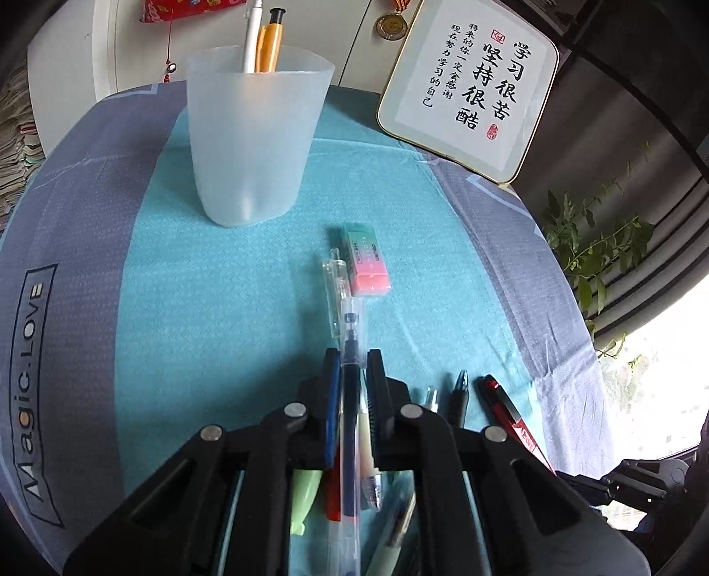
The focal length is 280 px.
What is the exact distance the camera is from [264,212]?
6.04 inches

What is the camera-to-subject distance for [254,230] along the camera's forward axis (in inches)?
6.11

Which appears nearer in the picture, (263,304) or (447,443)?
(447,443)

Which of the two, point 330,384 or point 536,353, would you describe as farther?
point 536,353

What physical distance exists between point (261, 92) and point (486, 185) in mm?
280

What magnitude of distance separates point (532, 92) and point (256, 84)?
0.34m

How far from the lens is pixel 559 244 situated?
423mm

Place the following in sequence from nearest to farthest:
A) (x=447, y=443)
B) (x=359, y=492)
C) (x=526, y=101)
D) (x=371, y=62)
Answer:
(x=447, y=443)
(x=359, y=492)
(x=526, y=101)
(x=371, y=62)

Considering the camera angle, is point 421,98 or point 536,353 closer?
point 536,353

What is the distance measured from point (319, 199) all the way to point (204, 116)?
0.10 meters

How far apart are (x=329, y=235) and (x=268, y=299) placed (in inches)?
2.33

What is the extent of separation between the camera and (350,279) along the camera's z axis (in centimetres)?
15.3

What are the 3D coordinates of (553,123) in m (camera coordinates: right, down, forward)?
(0.584, -0.486, 0.535)

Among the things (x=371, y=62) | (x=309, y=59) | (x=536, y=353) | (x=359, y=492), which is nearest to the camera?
(x=359, y=492)

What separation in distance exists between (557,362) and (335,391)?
20.3 cm

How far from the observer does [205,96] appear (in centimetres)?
7.9

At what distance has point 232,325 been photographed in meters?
0.12

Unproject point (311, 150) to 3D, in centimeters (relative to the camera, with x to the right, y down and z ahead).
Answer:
(-3.6, -11.7, 20.9)

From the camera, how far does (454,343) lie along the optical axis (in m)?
0.16

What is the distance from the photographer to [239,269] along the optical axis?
14.0cm

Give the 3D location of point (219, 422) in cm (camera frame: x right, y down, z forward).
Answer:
(-6.0, 5.9, 10.0)

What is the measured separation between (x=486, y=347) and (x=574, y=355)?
12.7cm

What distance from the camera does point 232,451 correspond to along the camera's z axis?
0.06 metres
